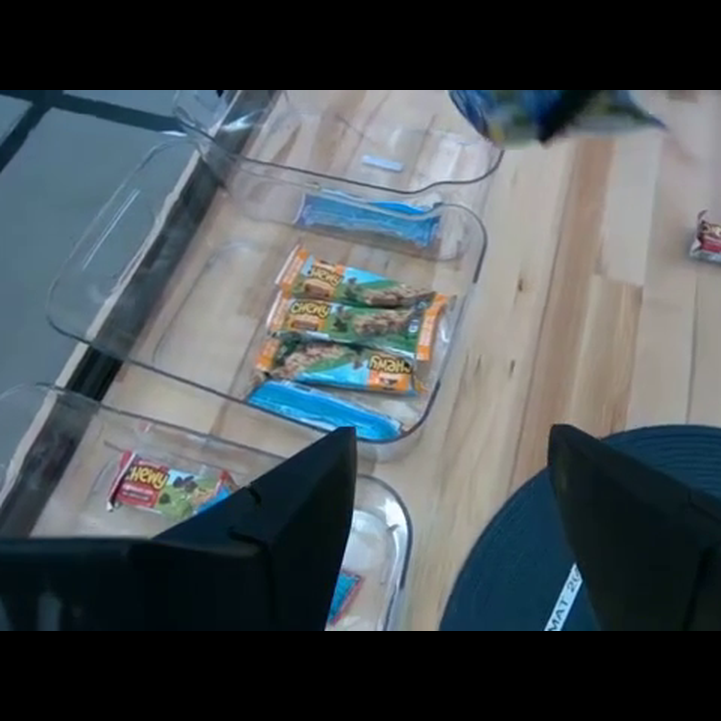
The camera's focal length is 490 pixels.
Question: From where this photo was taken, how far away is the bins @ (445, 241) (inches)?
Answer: 17.3 in.

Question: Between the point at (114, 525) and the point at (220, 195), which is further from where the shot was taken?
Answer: The point at (220, 195).

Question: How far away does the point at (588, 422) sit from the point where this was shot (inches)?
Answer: 14.1 in.

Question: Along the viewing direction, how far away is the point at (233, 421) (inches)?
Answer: 15.4 in.

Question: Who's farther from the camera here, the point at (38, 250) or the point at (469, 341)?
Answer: The point at (38, 250).

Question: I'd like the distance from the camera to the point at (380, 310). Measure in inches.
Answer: 15.2 in.

